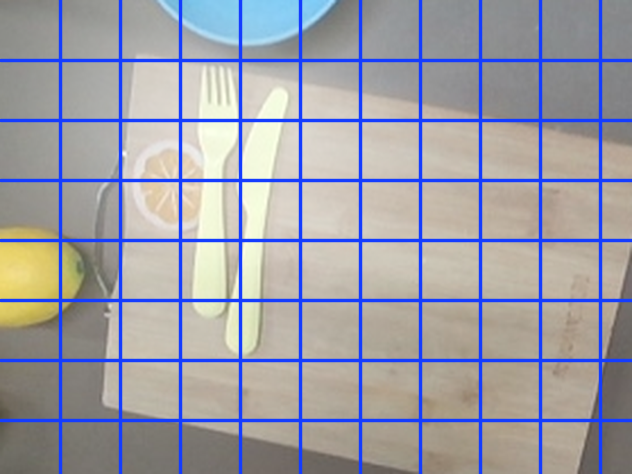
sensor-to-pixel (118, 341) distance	613 mm
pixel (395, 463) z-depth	585 mm
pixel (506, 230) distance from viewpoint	549 mm
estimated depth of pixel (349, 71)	569 mm
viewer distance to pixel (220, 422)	608 mm
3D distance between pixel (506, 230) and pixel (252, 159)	167 mm
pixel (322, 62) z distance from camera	572 mm
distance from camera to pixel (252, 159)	575 mm
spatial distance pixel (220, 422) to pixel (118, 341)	88 mm
